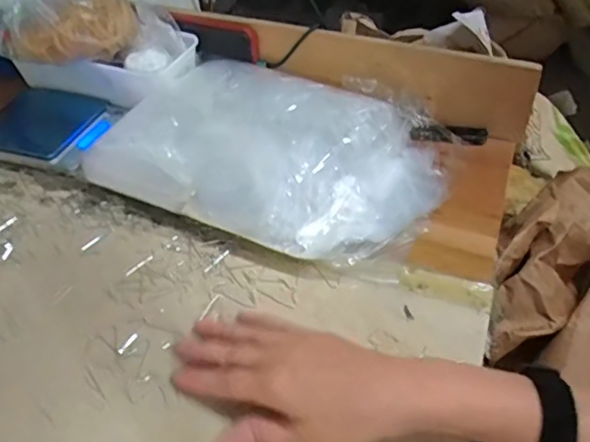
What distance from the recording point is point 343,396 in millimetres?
347

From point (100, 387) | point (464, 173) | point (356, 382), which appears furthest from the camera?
point (464, 173)

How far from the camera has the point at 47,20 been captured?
1.802 feet

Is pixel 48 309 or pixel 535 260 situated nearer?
pixel 48 309

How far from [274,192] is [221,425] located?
0.182m

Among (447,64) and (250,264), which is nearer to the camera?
(250,264)

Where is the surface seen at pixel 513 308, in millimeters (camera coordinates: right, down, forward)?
(202, 80, 522)

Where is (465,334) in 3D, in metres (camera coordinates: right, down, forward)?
(0.128, 0.085, 0.428)

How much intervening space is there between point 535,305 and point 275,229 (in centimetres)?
25.0

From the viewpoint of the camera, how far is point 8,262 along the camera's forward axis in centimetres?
48.7

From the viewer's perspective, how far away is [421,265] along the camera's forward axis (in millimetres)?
473

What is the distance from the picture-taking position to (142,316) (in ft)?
1.456

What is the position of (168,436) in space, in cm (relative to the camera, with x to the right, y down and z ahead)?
(-7.9, 13.6, 37.5)

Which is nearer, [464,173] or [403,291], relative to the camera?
[403,291]

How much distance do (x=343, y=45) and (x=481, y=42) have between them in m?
0.516

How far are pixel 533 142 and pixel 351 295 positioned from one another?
0.412 m

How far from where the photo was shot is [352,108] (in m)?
0.533

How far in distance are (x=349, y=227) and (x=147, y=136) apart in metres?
0.208

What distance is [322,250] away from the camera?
45.8cm

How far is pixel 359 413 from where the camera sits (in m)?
0.342

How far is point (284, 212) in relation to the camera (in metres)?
0.463

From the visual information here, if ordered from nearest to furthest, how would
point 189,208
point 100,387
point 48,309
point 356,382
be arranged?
point 356,382 < point 100,387 < point 48,309 < point 189,208

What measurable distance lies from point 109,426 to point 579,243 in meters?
0.440
